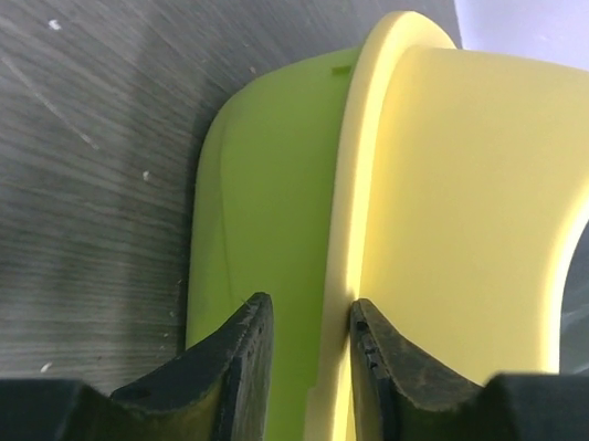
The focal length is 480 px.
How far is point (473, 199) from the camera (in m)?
0.14
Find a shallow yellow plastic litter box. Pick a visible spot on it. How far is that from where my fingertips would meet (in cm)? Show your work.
Where the fingertips would meet: pixel (307, 304), depth: about 14.9 cm
Shallow yellow plastic litter box: pixel (414, 161), depth: about 14.4 cm
Forward = object depth - fingertip depth = 14.4 - 14.9 = -0.5 cm
Right of the fingertips: about 3.2 cm
Down from the fingertips: about -4.4 cm
Total distance = sqrt(forward^2 + right^2 + down^2) = sqrt((-0.5)^2 + 3.2^2 + (-4.4)^2) = 5.5 cm
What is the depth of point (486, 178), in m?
0.14
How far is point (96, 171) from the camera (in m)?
0.15
